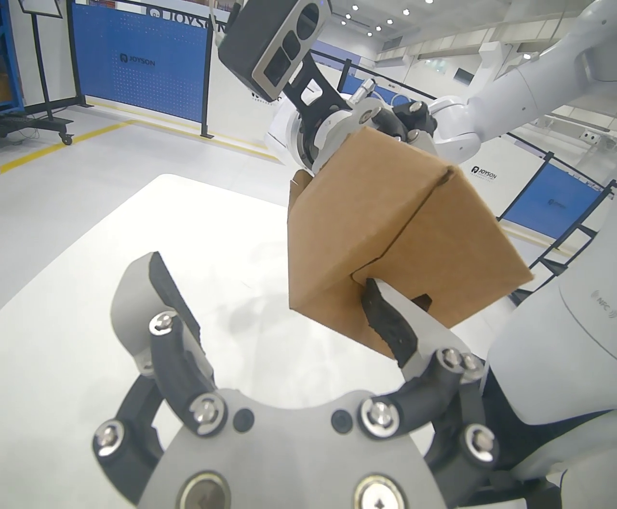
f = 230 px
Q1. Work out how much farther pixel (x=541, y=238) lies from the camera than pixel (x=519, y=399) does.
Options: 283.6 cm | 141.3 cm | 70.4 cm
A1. 283.6 cm

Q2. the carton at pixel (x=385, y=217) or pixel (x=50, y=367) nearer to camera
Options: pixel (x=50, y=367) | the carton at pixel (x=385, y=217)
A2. the carton at pixel (x=385, y=217)

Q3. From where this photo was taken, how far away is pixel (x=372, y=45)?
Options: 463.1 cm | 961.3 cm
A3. 463.1 cm

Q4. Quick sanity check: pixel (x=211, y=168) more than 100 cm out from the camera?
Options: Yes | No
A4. Yes

